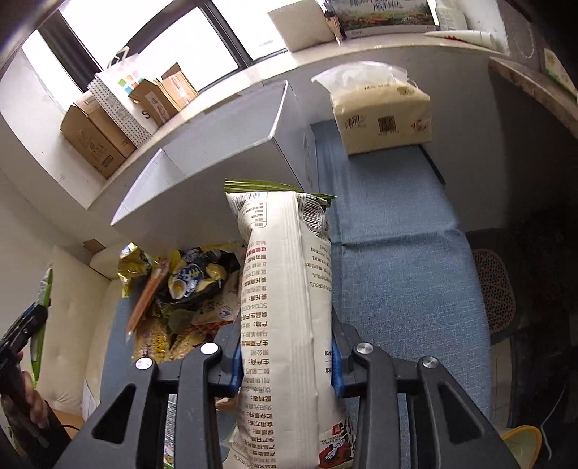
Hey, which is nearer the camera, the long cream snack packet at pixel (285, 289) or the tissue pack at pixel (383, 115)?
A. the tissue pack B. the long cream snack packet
B

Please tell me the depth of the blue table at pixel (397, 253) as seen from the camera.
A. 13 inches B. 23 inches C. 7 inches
C

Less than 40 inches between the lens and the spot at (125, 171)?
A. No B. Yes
B

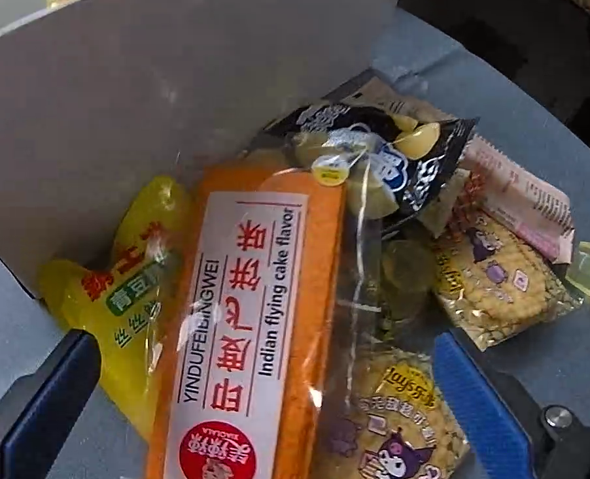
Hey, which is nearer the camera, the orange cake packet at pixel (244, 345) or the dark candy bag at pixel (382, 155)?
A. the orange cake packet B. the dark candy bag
A

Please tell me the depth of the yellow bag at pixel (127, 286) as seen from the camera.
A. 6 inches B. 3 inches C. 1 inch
A

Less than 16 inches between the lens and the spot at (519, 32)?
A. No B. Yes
A

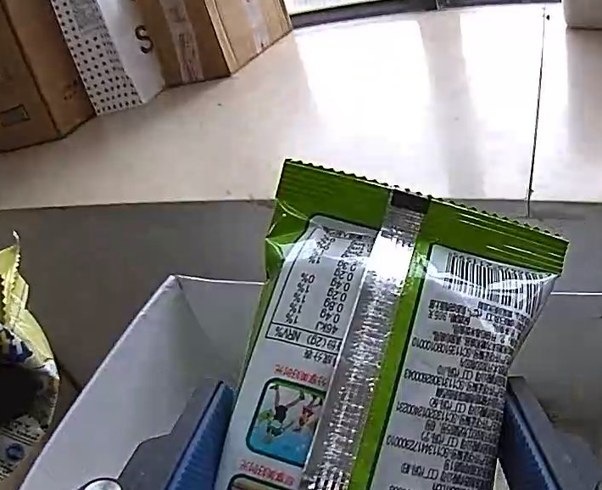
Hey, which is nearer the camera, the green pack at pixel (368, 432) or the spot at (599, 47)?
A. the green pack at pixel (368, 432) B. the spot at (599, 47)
A

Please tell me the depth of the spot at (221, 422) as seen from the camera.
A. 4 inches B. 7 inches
A

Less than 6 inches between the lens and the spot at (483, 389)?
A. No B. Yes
B

